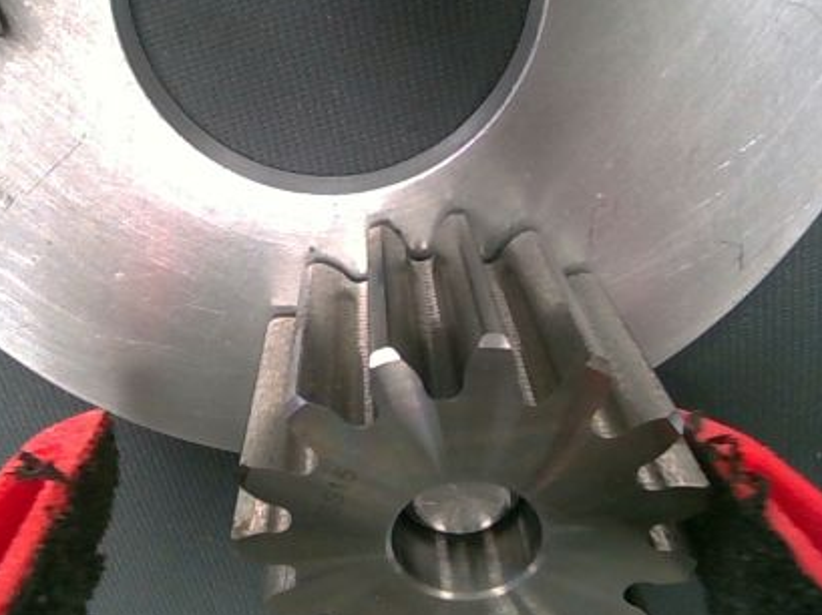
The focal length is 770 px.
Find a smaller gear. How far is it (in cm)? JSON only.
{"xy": [469, 467], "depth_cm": 7.7}
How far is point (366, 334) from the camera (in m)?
0.081
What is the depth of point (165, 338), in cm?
11.1
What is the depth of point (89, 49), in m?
0.095
